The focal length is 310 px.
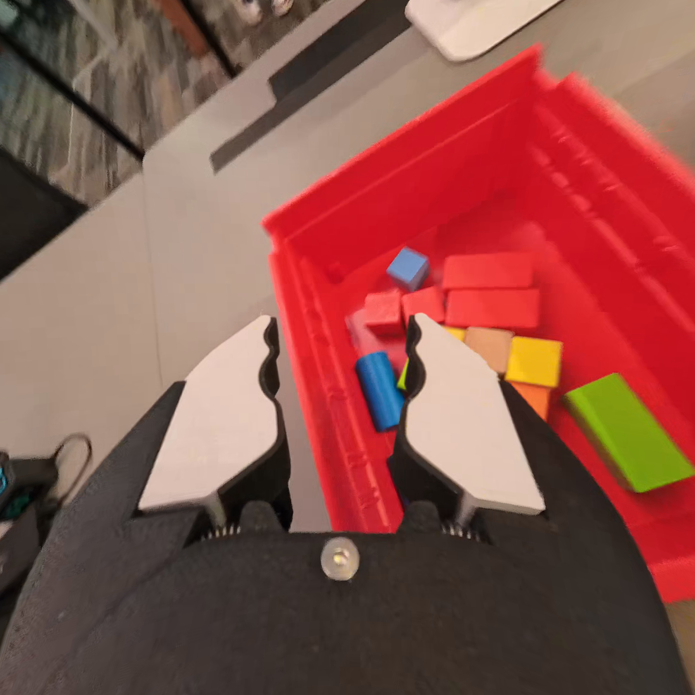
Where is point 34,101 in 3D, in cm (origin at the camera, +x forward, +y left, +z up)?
(323.3, 334.2, 262.8)

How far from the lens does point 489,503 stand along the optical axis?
0.061m

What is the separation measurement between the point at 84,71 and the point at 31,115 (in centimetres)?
83.8

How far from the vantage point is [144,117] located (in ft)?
7.069

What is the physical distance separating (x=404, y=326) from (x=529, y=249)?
119mm

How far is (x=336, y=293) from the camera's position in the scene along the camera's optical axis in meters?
0.318

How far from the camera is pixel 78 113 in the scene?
8.688 ft

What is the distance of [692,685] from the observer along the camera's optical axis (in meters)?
0.174

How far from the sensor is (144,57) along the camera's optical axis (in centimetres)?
243.5

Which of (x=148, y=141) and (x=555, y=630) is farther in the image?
(x=148, y=141)

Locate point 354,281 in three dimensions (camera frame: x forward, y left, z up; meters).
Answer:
(0.316, -0.007, 0.067)

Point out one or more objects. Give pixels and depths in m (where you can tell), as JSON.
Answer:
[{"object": "cable", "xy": [2, 475]}, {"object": "yellow block", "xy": [534, 360], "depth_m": 0.210}, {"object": "grey table", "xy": [91, 312], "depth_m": 0.498}, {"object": "small blue cube", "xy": [407, 268], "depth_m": 0.268}, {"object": "red bin", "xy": [333, 413], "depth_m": 0.205}, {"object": "large green block", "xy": [627, 433], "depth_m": 0.182}]

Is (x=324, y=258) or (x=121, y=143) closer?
(x=324, y=258)

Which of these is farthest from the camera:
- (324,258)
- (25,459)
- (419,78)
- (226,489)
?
(25,459)

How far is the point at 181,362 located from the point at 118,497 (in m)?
0.362

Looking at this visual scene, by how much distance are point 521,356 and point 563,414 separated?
0.054 meters

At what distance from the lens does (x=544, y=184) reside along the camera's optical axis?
0.231 meters

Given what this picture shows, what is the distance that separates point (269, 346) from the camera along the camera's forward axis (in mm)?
104
